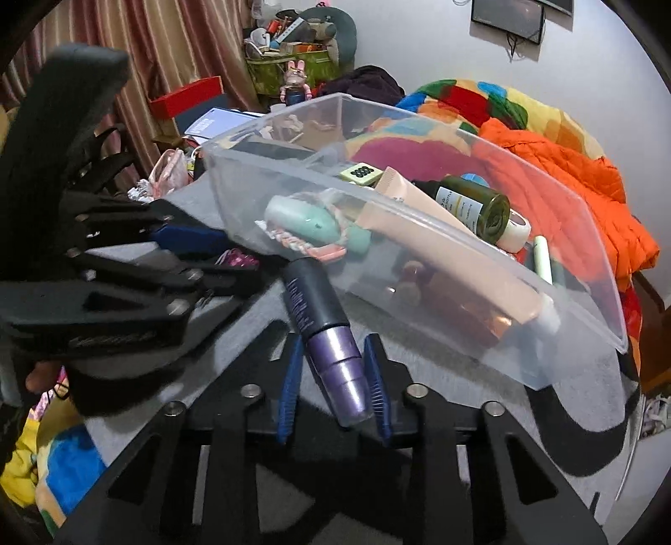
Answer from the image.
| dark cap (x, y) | (x=323, y=310) |
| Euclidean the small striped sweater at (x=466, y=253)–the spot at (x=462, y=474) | No small striped sweater in view |
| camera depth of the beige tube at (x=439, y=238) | 9.0 centimeters |
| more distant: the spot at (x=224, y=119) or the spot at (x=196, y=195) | The spot at (x=224, y=119) |
